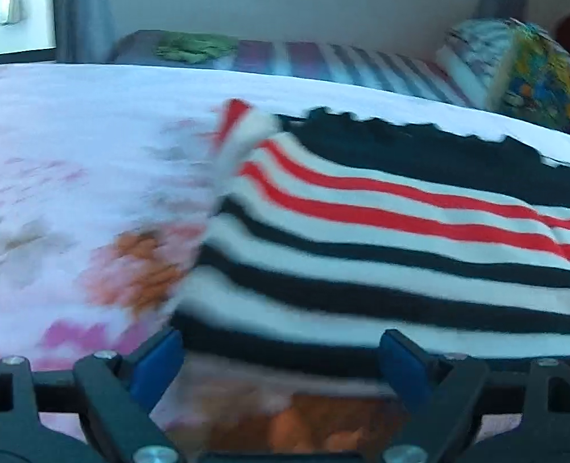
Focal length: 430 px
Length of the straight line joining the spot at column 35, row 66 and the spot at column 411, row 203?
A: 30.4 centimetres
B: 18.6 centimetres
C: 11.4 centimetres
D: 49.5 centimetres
D
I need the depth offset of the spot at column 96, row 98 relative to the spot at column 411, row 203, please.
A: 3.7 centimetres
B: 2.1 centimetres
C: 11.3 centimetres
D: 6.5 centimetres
C
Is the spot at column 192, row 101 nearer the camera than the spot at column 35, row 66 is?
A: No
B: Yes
B
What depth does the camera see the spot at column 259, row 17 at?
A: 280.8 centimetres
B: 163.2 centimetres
B
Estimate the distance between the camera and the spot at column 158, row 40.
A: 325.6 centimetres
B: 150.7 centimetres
B
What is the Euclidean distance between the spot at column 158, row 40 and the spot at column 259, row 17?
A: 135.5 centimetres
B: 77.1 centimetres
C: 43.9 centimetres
C
